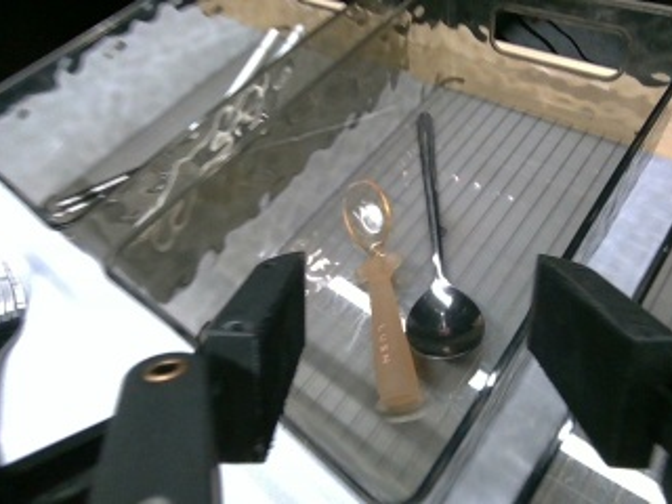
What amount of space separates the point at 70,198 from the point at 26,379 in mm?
139

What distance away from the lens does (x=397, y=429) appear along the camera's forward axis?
201 mm

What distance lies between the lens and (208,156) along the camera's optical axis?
0.248 m

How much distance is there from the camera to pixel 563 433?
0.183 meters

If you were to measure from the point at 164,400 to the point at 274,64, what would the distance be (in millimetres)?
228

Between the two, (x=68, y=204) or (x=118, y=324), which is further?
(x=68, y=204)

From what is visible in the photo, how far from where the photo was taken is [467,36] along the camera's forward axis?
0.980 feet

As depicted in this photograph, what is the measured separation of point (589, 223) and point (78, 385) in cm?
26.0

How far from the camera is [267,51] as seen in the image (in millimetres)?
405

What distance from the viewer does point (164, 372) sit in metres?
0.069

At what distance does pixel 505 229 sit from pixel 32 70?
0.317 metres

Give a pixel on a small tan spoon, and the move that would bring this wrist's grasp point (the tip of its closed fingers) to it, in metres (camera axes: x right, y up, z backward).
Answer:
[381,305], offset (0.006, -0.021, -0.127)

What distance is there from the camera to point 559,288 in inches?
3.43

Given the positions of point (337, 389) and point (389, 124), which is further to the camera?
point (389, 124)

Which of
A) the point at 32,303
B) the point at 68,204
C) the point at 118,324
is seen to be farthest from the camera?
the point at 68,204

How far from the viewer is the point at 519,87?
295 millimetres

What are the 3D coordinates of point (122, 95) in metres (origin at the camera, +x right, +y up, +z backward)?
(-0.160, 0.118, -0.357)

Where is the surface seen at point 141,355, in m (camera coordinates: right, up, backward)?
(-0.104, -0.056, -0.255)

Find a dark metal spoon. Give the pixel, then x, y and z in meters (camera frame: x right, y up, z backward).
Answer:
(439, 305), at (0.051, -0.026, -0.221)
